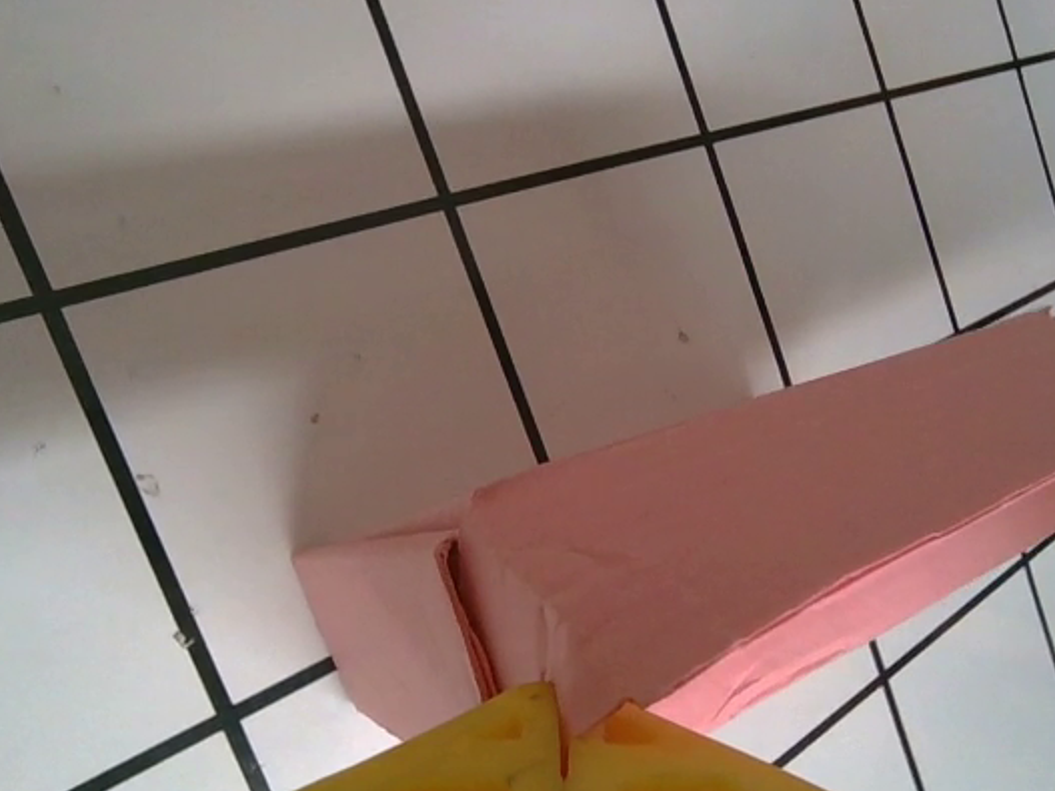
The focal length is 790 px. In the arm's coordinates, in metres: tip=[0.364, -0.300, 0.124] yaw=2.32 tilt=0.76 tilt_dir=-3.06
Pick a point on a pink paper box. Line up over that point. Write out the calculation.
Pink paper box: pixel (679, 569)
Spot straight below the gripper: (408, 670)
Gap right in the picture ≈ 0.013 m
Gap up in the picture ≈ 0.019 m
Picture right, in the arm's axes = (cos(yaw), sin(yaw)) = (cos(2.32), sin(2.32)) = (-0.681, 0.732)
Picture up, in the arm's axes = (-sin(yaw), cos(yaw)) = (-0.732, -0.681)
Move = gap right · picture right + gap up · picture up = 0.013 · (-0.681, 0.732) + 0.019 · (-0.732, -0.681) = (-0.023, -0.003) m
Target = tip + move = (0.364, -0.300) + (-0.023, -0.003) = (0.341, -0.303) m
Distance to move = √((-0.023)² + (-0.003)²) = 0.023 m
Already lined up (within 0.02 m)? 0.023 ≥ 0.02, so no
